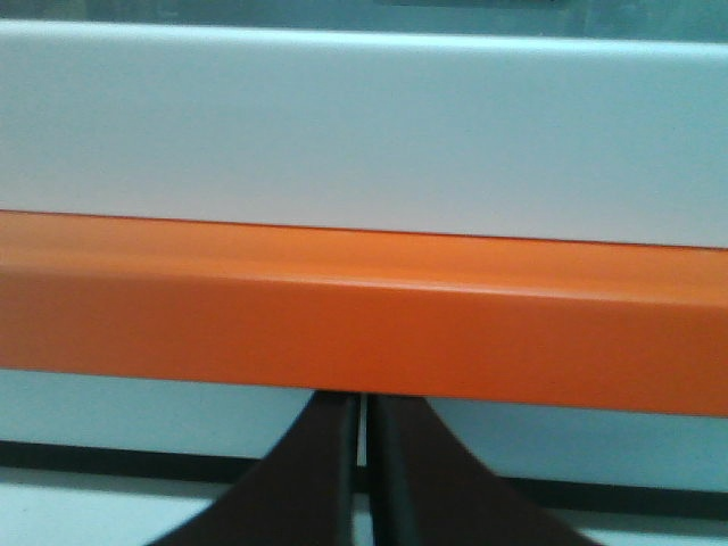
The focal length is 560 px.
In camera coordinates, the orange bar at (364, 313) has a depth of 10.2 centimetres.
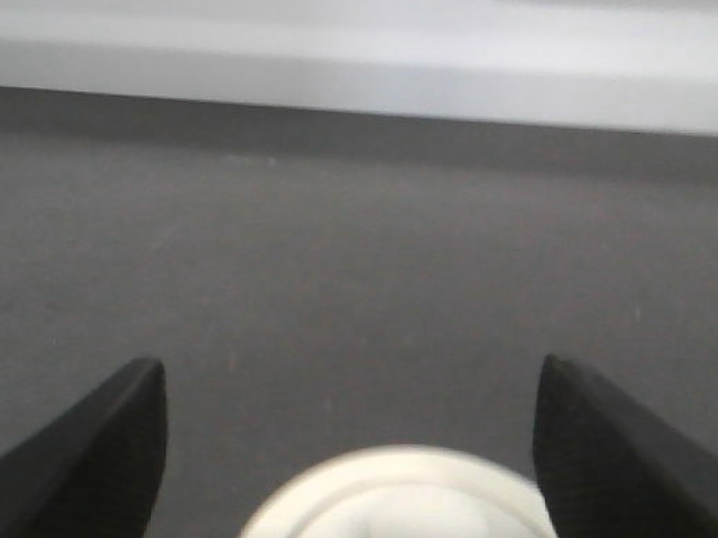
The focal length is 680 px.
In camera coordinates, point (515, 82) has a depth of 63.6 centimetres.
